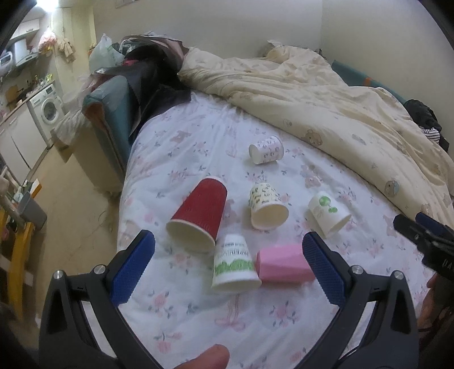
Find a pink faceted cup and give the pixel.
(x=282, y=264)
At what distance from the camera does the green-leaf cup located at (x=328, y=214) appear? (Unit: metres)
0.292 m, roughly.
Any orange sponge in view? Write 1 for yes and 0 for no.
0
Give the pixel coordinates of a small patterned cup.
(x=267, y=150)
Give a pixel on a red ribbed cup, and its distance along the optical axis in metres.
(x=200, y=220), 0.254 m
